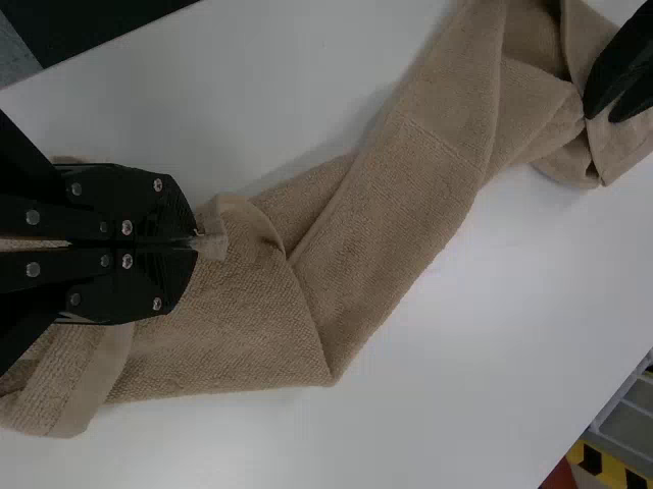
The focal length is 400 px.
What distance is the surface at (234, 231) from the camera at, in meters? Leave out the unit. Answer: 0.248
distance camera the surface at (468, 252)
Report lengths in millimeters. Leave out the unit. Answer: 365
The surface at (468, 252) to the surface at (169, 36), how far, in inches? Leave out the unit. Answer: 11.3
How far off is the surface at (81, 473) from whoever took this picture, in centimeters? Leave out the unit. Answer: 24.3
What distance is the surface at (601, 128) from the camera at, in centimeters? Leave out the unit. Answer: 38.3
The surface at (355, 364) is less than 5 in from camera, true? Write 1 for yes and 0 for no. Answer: 0
